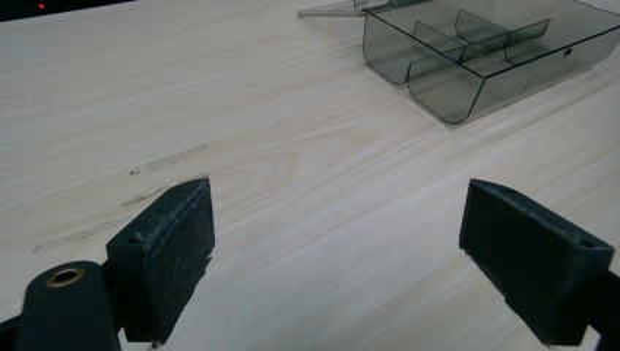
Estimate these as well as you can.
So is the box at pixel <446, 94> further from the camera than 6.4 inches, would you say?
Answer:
yes
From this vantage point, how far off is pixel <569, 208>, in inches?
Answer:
7.4 inches
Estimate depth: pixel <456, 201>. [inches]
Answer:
7.6 inches
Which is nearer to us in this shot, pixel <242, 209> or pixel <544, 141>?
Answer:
pixel <242, 209>
